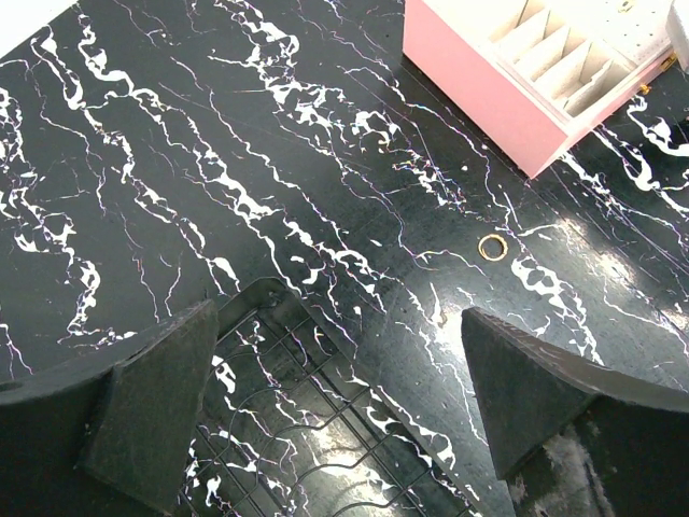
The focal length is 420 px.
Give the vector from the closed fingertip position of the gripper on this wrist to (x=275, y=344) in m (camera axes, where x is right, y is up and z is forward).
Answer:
(-0.057, -0.048, 0.197)

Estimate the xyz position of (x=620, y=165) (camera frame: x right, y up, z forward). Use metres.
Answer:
(0.236, 0.083, 0.357)

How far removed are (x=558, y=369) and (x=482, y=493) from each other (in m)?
0.28

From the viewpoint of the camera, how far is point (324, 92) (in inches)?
15.59

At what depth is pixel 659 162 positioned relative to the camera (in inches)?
13.98

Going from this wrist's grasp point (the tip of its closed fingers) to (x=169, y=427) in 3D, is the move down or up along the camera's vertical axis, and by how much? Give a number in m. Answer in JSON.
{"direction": "down", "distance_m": 0.024}

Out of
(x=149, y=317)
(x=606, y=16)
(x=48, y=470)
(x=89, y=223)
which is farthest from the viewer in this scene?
(x=89, y=223)

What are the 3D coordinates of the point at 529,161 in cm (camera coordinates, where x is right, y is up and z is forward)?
(15.1, 8.4, 34.4)

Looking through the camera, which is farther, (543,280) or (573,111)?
(543,280)

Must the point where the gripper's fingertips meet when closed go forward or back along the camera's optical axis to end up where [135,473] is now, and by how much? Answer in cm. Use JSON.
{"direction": "back", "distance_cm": 5.8}

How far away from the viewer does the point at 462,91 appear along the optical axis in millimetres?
357

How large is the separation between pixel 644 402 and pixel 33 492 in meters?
0.10

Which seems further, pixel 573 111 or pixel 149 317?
pixel 149 317

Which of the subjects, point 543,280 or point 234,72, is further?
point 234,72

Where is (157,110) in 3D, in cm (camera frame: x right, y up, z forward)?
(-18.4, 14.9, 40.7)

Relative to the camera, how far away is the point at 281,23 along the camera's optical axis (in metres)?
0.42

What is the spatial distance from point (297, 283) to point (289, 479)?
156 mm

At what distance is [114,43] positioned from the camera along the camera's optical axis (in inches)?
16.85

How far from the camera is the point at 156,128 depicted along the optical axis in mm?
403

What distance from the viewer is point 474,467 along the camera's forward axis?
318 mm

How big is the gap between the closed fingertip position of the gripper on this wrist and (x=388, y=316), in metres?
0.20

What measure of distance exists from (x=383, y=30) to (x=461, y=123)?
123 mm

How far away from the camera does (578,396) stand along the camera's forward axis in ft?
0.25

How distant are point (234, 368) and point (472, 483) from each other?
20.7 cm

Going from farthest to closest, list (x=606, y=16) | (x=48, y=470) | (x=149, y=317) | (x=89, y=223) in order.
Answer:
(x=89, y=223) > (x=149, y=317) > (x=606, y=16) > (x=48, y=470)

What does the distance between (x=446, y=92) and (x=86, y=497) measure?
387mm

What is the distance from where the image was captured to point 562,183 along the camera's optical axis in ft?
1.18
